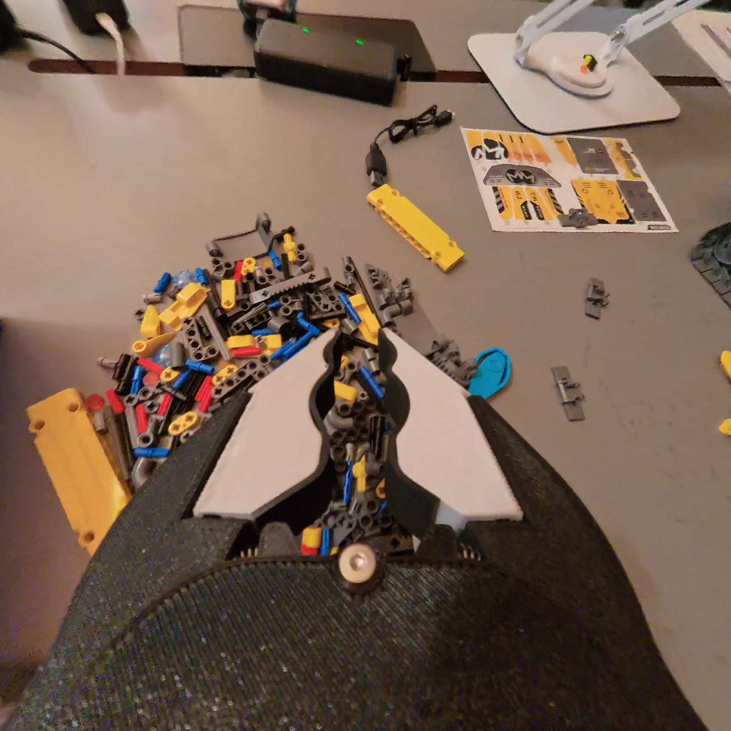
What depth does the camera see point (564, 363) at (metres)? 0.230 m
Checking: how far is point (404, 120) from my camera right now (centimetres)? 28.2 cm
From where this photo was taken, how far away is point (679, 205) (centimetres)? 31.3 cm
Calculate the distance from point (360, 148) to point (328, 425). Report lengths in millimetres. 247 mm
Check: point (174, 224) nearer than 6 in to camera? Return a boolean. false
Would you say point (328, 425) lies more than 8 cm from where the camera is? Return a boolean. true
